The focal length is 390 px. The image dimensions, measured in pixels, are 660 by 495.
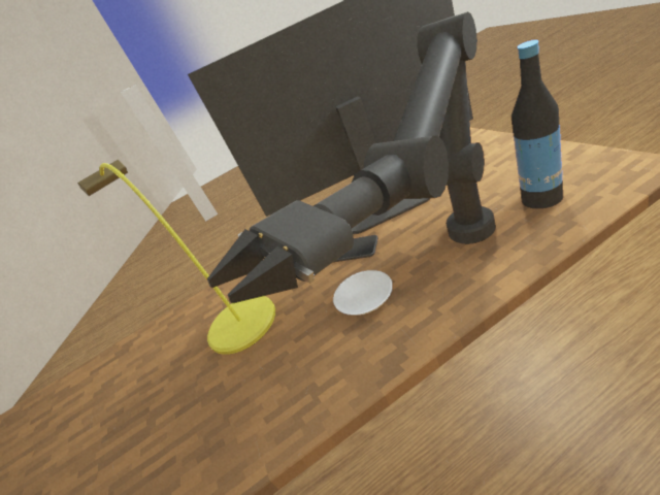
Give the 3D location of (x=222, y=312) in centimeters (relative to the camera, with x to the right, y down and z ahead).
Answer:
(-24.0, 14.6, 86.1)

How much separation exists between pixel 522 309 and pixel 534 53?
51.89 inches

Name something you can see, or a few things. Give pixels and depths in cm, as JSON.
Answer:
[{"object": "bottle", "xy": [536, 135], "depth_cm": 68.1}, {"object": "monitor", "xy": [319, 97], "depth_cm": 84.5}, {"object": "bowl", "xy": [363, 293], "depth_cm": 75.8}]

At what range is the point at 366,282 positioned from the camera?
0.774 m

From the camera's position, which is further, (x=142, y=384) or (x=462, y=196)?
(x=142, y=384)

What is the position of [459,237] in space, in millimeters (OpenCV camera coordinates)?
(254, -19, 759)

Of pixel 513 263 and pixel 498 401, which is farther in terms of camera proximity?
pixel 498 401

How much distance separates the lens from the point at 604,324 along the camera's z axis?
58.98 inches

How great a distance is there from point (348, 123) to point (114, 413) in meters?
0.765

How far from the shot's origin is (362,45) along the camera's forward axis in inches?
32.08

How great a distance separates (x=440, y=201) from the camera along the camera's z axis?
36.23 inches

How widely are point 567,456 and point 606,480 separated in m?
0.106

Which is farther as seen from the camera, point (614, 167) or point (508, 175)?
point (508, 175)

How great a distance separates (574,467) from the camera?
1175mm

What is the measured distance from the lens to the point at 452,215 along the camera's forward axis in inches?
31.47

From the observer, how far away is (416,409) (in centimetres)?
151.0

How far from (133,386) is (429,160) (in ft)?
2.454

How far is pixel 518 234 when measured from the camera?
2.400 ft
